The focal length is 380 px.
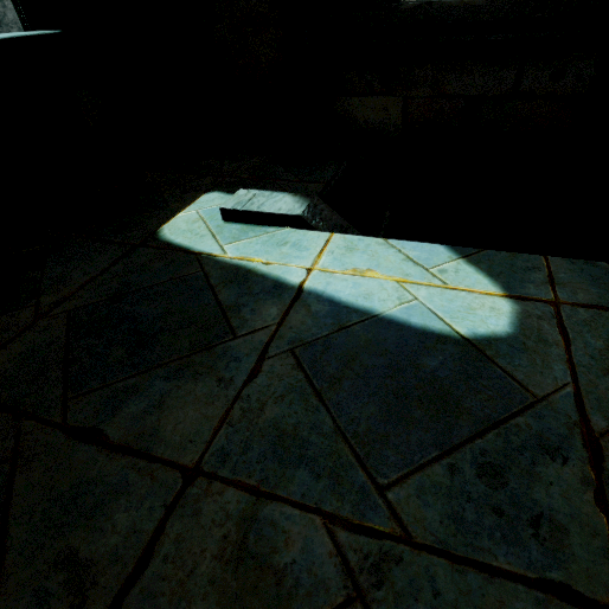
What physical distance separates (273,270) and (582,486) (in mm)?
1251

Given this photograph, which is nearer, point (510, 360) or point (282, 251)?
point (510, 360)

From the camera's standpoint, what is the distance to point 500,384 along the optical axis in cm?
111

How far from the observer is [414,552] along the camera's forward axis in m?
0.80

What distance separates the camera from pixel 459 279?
4.97 feet

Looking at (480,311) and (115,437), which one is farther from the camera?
(480,311)

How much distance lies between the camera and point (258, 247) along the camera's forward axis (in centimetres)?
183

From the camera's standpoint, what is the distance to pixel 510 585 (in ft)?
2.44

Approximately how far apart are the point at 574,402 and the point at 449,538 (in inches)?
21.4

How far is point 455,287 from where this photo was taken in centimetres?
148

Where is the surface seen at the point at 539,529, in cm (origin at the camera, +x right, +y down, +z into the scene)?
(51, 48, 81)

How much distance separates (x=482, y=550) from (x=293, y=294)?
101cm

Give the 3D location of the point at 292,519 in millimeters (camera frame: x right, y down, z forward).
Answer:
(-29, 487, 874)

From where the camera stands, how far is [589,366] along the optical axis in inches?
44.5

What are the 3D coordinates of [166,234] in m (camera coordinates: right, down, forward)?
(-0.73, -0.38, 2.01)

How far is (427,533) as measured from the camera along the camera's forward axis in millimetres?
827

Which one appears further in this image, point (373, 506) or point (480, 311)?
point (480, 311)

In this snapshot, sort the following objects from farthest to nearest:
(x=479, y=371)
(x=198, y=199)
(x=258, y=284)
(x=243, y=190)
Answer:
(x=198, y=199) → (x=243, y=190) → (x=258, y=284) → (x=479, y=371)

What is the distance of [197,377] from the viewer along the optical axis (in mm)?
1225

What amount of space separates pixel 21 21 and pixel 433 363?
349 centimetres

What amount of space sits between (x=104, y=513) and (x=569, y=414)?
1210 millimetres

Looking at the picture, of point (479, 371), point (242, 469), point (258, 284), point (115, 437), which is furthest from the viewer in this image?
point (258, 284)

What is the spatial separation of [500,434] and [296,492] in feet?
1.80
